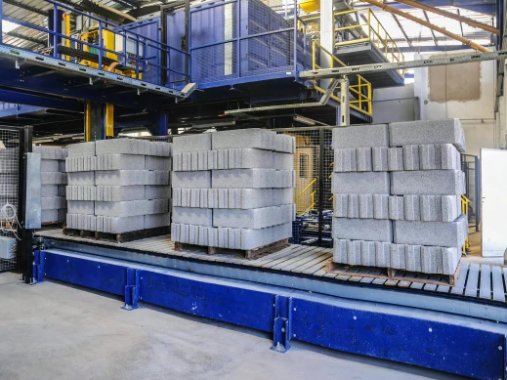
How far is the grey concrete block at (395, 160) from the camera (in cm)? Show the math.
Edge pixels: (395, 147), (395, 170)
Actual span ~ 26.2 cm
Span in the image = 170 - 147 = 23 px
Focal length ~ 430 px
Distance from the camera = focal length * actual span / span in the image = 430 * 26.2 / 23 = 489.8 cm
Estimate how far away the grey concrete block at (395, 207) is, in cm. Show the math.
Edge pixels: (395, 195), (397, 220)
Actual span ~ 26.8 cm
Span in the image = sqrt((397 - 395)**2 + (220 - 195)**2) = 25 px
Distance from the camera = focal length * actual span / span in the image = 430 * 26.8 / 25 = 461.0 cm
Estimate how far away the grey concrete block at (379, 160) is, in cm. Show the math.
Edge pixels: (380, 146), (380, 171)
Actual span ~ 27.8 cm
Span in the image = 171 - 146 = 25 px
Distance from the camera = focal length * actual span / span in the image = 430 * 27.8 / 25 = 478.2 cm
